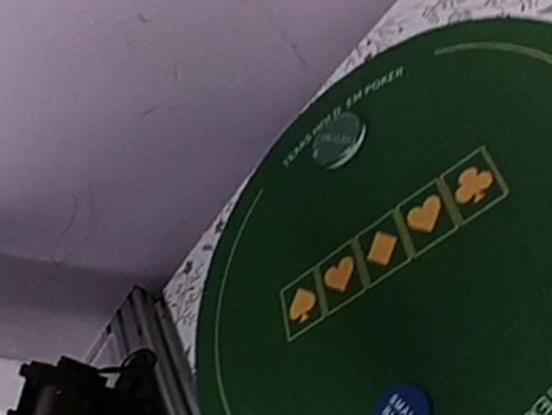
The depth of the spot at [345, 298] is 18.1 inches.
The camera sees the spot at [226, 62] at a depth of 26.4 inches.
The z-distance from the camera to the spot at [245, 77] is 27.1 inches.
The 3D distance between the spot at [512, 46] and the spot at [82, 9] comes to 17.4 inches.
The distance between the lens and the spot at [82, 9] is 22.9 inches.
